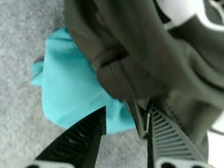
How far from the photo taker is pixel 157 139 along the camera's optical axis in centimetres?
9.2

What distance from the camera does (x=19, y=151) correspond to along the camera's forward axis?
16.3cm

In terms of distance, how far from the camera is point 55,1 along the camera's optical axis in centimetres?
15.3

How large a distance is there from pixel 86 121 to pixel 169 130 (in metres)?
0.05

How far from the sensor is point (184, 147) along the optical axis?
0.09 m

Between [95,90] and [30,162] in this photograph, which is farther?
[95,90]

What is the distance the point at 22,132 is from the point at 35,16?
4.06 inches

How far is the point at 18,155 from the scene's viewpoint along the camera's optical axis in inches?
6.45

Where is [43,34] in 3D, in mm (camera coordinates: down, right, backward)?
(-43, -59, -157)

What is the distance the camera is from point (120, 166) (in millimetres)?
158

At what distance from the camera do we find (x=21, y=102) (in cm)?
16.1

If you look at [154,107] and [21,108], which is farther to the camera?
[21,108]

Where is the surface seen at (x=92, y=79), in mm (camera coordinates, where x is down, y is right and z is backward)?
(-4, -15, -136)

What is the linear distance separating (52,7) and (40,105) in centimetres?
8.5

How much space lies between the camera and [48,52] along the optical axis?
0.443ft

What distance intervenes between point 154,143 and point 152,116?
0.88 inches

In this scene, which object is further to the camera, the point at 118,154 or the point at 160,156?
the point at 118,154

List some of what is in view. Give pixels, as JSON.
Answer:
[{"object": "teal shirt", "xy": [68, 90]}, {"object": "dark olive shirt", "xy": [147, 62]}]
